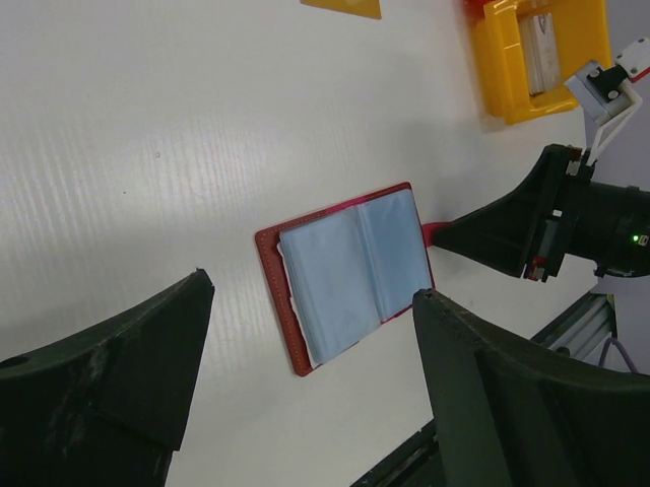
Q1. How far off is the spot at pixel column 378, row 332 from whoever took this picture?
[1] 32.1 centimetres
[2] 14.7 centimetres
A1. [1] 32.1 centimetres

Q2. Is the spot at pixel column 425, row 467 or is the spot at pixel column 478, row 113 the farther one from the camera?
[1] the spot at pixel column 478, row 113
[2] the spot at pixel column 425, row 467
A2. [1] the spot at pixel column 478, row 113

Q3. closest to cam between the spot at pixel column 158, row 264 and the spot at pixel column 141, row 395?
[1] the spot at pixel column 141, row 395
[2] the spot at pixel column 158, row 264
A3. [1] the spot at pixel column 141, row 395

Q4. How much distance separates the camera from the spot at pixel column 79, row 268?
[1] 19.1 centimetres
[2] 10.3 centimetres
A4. [1] 19.1 centimetres

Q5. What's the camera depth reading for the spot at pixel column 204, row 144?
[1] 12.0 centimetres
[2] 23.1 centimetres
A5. [2] 23.1 centimetres

